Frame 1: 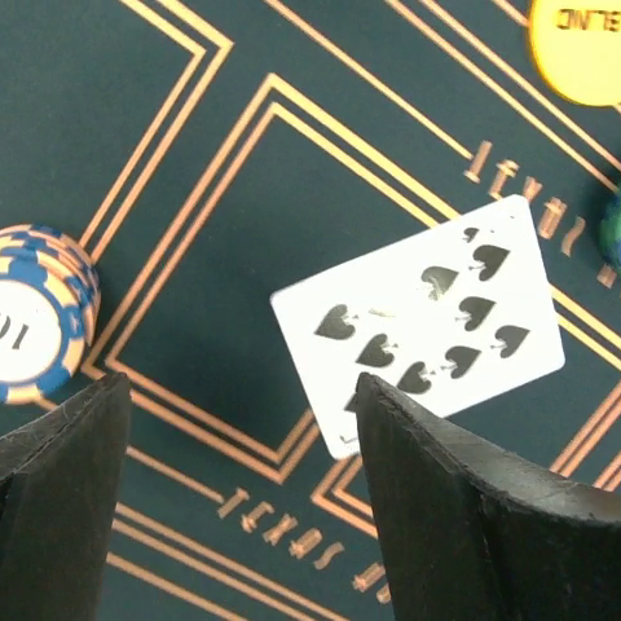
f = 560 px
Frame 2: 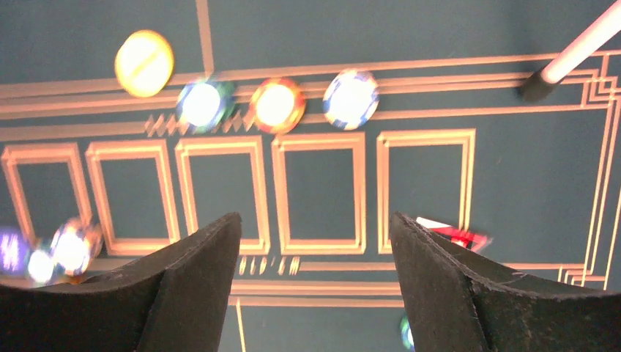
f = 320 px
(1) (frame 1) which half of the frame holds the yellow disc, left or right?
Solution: right
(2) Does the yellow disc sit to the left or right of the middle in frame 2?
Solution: left
